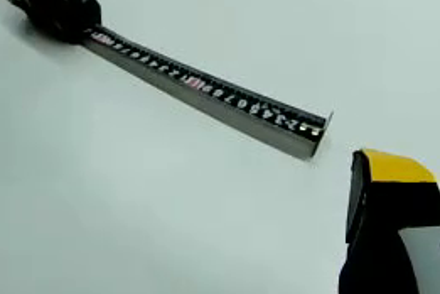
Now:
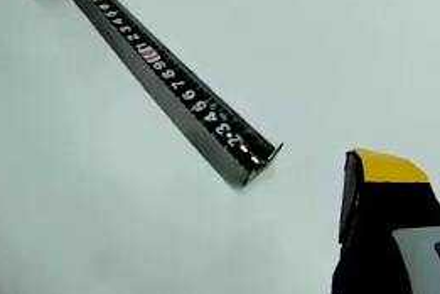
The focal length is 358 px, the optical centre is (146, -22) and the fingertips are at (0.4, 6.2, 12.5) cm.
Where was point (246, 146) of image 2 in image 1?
[304, 125]
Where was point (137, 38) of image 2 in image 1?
[177, 72]
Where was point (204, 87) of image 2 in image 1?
[252, 93]
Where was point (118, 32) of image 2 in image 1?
[158, 73]
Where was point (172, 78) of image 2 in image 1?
[223, 95]
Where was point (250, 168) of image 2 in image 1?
[315, 139]
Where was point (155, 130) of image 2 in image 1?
[214, 140]
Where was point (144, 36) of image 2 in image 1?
[182, 70]
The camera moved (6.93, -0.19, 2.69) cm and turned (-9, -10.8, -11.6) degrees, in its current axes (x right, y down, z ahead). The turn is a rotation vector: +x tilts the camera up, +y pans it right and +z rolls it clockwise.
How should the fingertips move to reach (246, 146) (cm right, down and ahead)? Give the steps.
In image 1: (304, 125)
Lens distortion: too large to triangulate
Estimated depth ~ 17.0 cm
Right of the camera ~ 5.3 cm
Down from the camera ~ 8.9 cm
From the fingertips = (right, down, depth) - fingertips = (5.3, 8.9, 17.0) - (0.4, 6.2, 12.5) = (4.9, 2.7, 4.5) cm
Between the fingers? no
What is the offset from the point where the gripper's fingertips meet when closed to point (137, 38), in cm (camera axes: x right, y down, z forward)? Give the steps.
In image 1: (177, 72)
Lens distortion: small
Corrected for the turn = (177, 72) rotated by (9, 10.8, 11.6) degrees = (230, 27)
Disparity in x = 230 - 137 = 93 px
Pixels from centre = 230 - 146 = 84 px
Depth = (focal length * move right - pixels from centre * move ahead) / disparity = (358 * 6.93 - 84 * 2.69) / 93 = (2480.94 - 225.96) / 93 = 2254.98 / 93 = 24.2 cm
Right of the camera = (x - centre x) * depth / focal length = (137 - 146) * 24.2 / 358 = -0.6 cm
Down from the camera = (y - centre y) * depth / focal length = (38 - (-22)) * 24.2 / 358 = 4.1 cm
From the fingertips = (right, down, depth) - fingertips = (-0.6, 4.1, 24.2) - (0.4, 6.2, 12.5) = (-1.0, -2.1, 11.7) cm
Between the fingers? no
